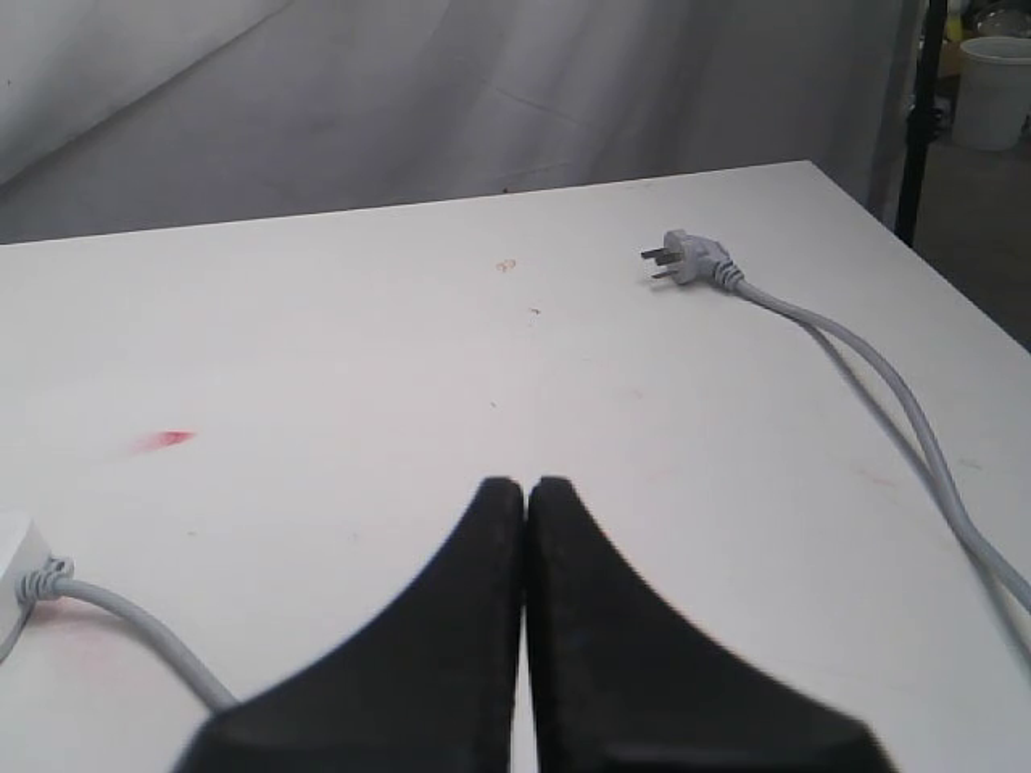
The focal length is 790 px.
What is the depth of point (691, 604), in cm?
31.9
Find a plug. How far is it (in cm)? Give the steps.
Position in the image: (688, 258)
Endpoints: (649, 249), (740, 270)
Size in pixels = sqrt((740 - 649)**2 + (270 - 249)**2) = 93 px
Physical size ~ 6.0 cm
Depth = focal length * physical size / size in pixels = 790 * 6.0 / 93 = 51.0 cm
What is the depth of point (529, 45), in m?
0.888
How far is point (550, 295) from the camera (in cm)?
52.7
